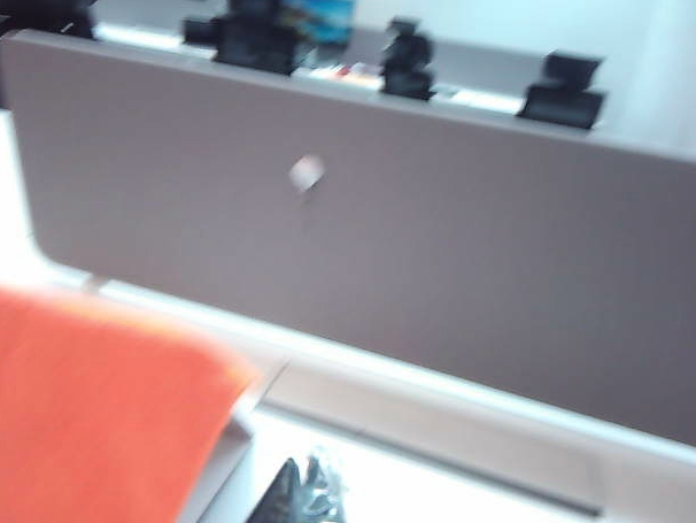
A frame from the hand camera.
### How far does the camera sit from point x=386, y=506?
Roughly 19.4 inches from the viewpoint.

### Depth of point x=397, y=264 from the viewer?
That's 23.4 inches.

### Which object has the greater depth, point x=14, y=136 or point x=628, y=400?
Point x=14, y=136 lies farther out.

